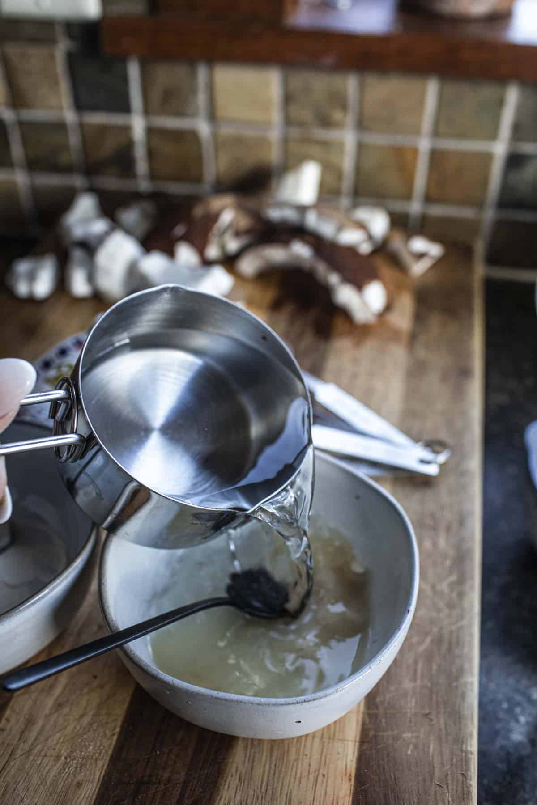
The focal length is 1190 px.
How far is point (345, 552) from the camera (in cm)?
56.6
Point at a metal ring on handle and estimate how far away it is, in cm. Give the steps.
Pixel: (60, 418)
Edge pixels: (64, 378), (64, 463)
Span in pixels = 463 - 378 = 85 px
Real span: about 3.6 cm
Depth = focal length * real span / span in pixels = 1190 * 3.6 / 85 = 50.4 cm
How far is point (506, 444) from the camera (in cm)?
75.9
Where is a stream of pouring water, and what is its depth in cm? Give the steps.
Pixel: (291, 531)
Edge pixels: (291, 614), (309, 446)
Span in pixels = sqrt((309 - 291)^2 + (614 - 446)^2) = 169 px
Real span: about 7.5 cm
Depth = focal length * real span / span in pixels = 1190 * 7.5 / 169 = 52.8 cm
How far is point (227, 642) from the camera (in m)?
0.529
